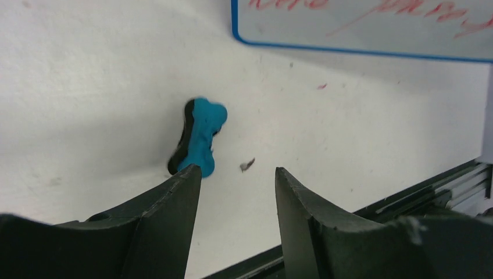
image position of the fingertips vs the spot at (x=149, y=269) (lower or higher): higher
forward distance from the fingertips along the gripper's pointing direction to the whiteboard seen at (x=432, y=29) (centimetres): 13.6
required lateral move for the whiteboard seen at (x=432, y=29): right
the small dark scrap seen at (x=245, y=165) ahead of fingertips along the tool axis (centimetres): 7.8
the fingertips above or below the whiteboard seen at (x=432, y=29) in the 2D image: below
